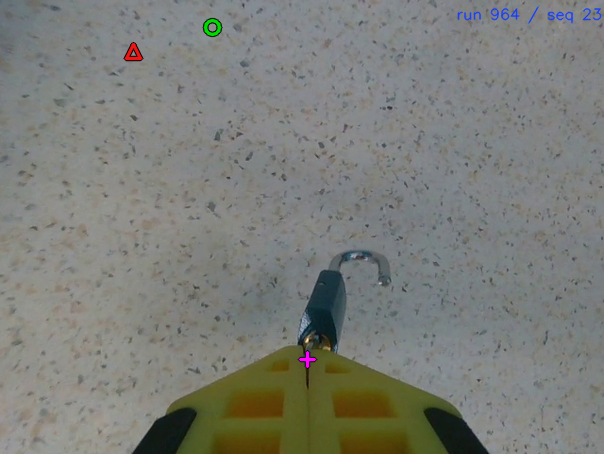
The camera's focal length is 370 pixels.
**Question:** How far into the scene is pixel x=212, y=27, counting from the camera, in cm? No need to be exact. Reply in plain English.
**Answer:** From the viewpoint of this photo, pixel x=212, y=27 is 17 cm away.

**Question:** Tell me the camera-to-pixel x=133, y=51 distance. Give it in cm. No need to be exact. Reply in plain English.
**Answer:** Seen from the camera, pixel x=133, y=51 lies at a depth of 16 cm.

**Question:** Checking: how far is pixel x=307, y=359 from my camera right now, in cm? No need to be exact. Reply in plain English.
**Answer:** Pixel x=307, y=359 appears at a camera distance of 8 cm.

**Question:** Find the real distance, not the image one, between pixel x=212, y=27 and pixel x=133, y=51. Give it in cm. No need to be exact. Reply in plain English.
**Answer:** The estimated distance from pixel x=133, y=51 to pixel x=212, y=27 is 4 cm.

